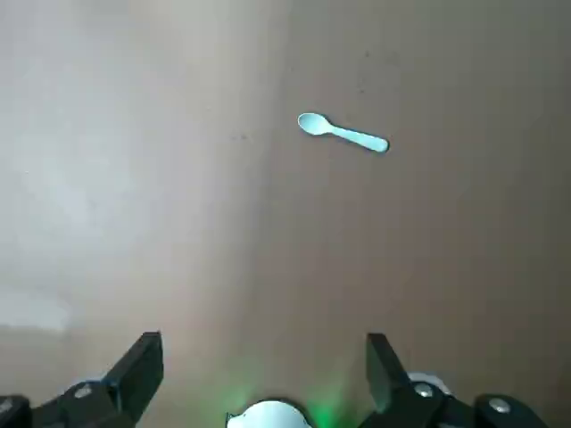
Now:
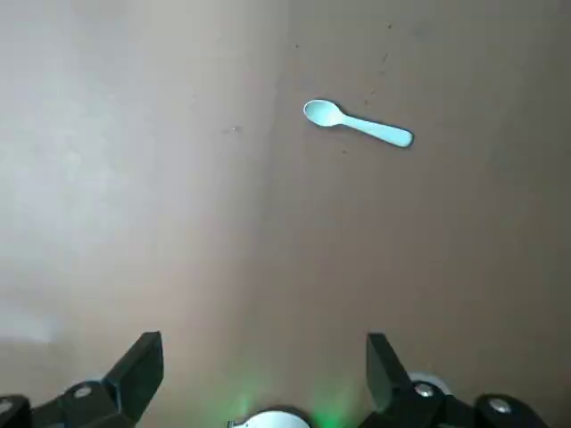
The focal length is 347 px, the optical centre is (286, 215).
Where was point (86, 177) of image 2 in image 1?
[112, 178]
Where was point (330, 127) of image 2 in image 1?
[320, 135]
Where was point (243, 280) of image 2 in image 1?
[244, 272]
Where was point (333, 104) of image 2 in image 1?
[322, 117]
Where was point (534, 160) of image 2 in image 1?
[492, 165]
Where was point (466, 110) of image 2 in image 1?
[432, 122]
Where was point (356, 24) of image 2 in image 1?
[340, 54]
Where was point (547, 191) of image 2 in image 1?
[505, 191]
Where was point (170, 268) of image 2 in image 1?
[180, 261]
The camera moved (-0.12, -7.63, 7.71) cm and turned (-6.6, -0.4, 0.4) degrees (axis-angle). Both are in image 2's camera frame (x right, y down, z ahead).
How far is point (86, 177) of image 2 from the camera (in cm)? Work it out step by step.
Same point in image 1: (112, 178)
Lens distortion: small
Corrected for the turn = (112, 178) rotated by (6.6, 0.4, -0.4) degrees = (111, 138)
Shift in y = 138 - 177 = -39 px
Pixels from centre = 138 - 215 = -77 px
Depth = (focal length * move down - pixels from centre * move ahead) / shift = (347 * (-7.63) - (-77) * 7.71) / (-39) = (-2647.61 - (-593.67)) / (-39) = -2053.94 / (-39) = 52.7 cm
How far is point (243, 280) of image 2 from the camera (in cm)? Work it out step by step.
Same point in image 1: (244, 272)
Lens distortion: small
Corrected for the turn = (244, 272) rotated by (6.6, 0.4, -0.4) degrees = (247, 232)
Shift in y = 232 - 280 = -48 px
Pixels from centre = 232 - 215 = 17 px
Depth = (focal length * move down - pixels from centre * move ahead) / shift = (347 * (-7.63) - 17 * 7.71) / (-48) = (-2647.61 - 131.07) / (-48) = -2778.68 / (-48) = 57.9 cm
